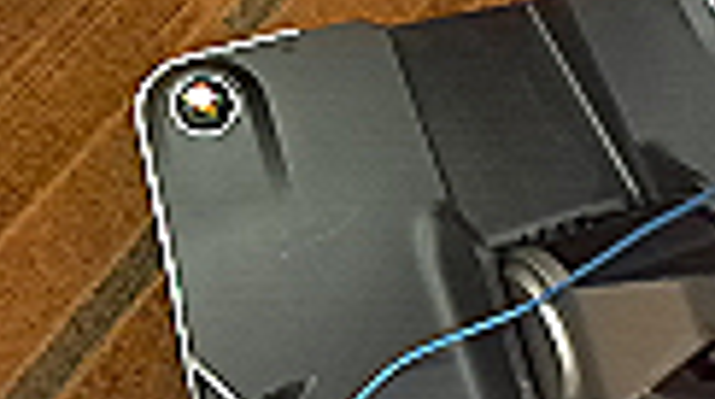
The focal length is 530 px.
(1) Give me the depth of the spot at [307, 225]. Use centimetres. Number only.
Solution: 42.7
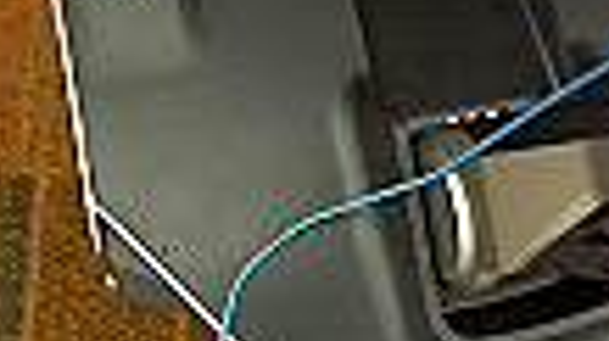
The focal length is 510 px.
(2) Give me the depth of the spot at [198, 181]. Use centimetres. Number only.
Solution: 38.9
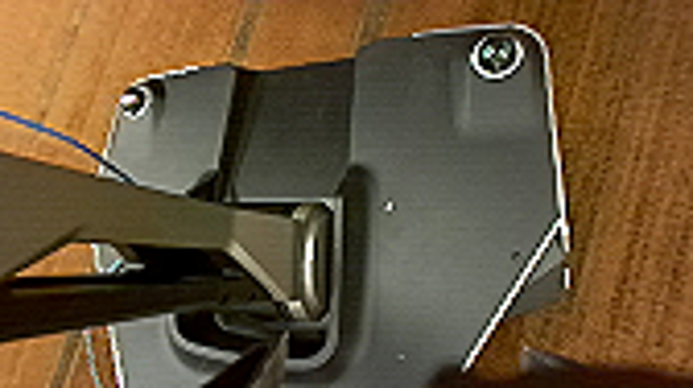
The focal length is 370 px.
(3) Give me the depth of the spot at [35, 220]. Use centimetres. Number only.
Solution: 17.3
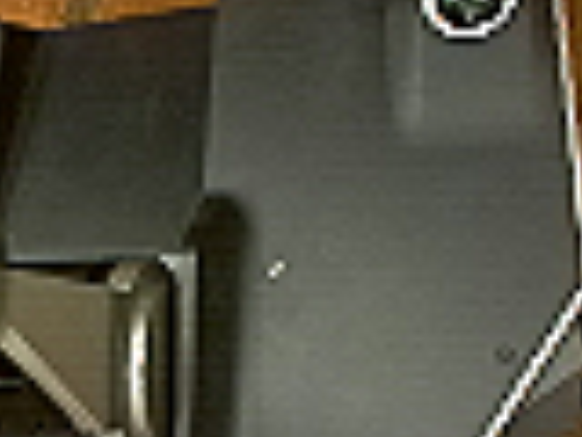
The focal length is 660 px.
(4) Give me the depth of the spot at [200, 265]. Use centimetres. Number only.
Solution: 41.6
